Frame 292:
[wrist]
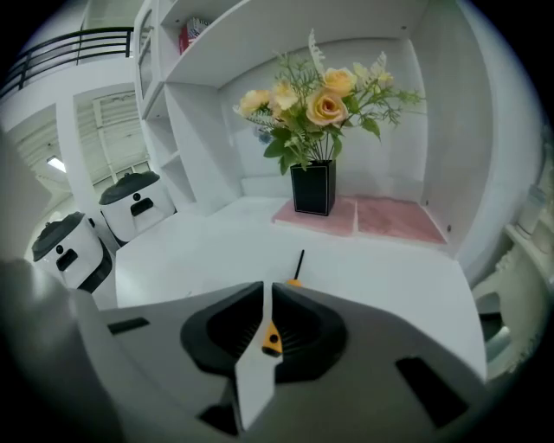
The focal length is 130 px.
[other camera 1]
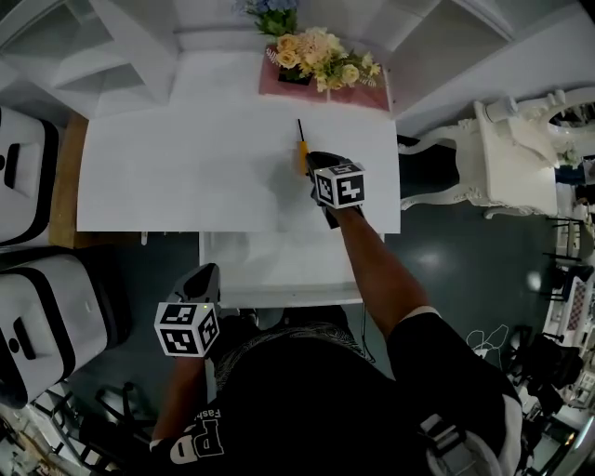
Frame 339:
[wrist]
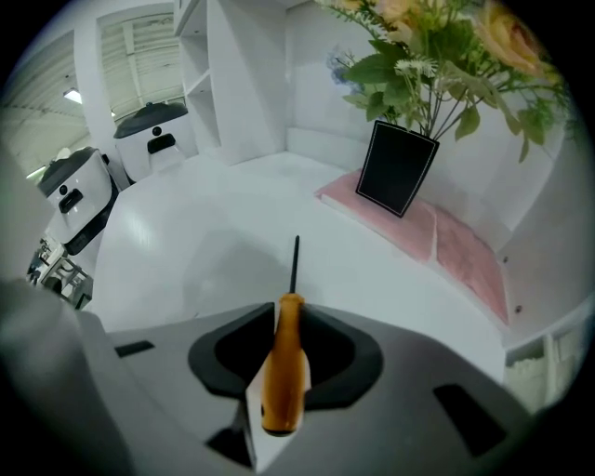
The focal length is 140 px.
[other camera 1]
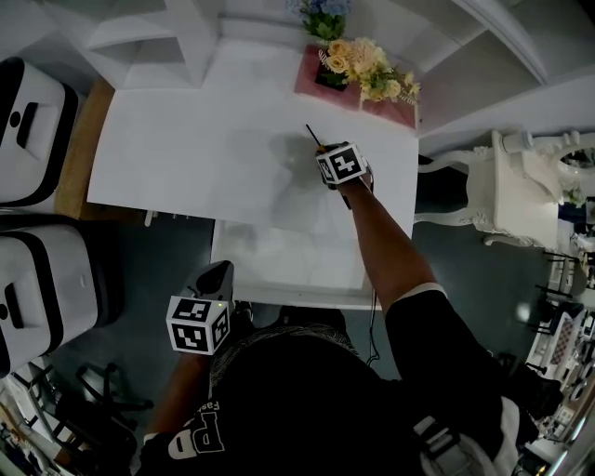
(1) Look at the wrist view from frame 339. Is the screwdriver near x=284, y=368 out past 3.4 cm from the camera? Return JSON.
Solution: {"value": true}
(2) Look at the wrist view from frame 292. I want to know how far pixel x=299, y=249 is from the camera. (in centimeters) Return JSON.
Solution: {"value_cm": 24}
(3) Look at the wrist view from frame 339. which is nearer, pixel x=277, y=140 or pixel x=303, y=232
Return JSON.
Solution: {"value": "pixel x=303, y=232"}
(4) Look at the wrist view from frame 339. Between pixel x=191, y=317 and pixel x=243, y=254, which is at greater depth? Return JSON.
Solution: {"value": "pixel x=243, y=254"}
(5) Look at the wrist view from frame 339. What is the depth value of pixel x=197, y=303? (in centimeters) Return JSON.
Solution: {"value_cm": 11}
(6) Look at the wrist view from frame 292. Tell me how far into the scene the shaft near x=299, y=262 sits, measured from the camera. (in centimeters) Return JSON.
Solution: {"value_cm": 21}
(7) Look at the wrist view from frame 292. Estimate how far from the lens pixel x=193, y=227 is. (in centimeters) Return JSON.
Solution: {"value_cm": 41}
